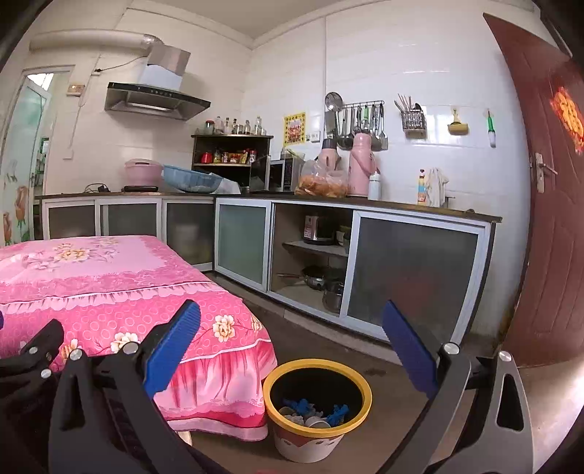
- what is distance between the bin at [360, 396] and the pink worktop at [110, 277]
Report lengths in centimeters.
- 65.9 centimeters.
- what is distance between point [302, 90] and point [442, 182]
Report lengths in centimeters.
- 152.7 centimeters.
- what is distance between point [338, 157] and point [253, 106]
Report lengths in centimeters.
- 144.0 centimeters.
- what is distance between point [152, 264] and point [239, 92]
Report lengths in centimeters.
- 254.8 centimeters.
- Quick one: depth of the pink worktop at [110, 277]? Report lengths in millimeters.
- 357 millimeters.
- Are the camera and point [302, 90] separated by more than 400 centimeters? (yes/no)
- No.
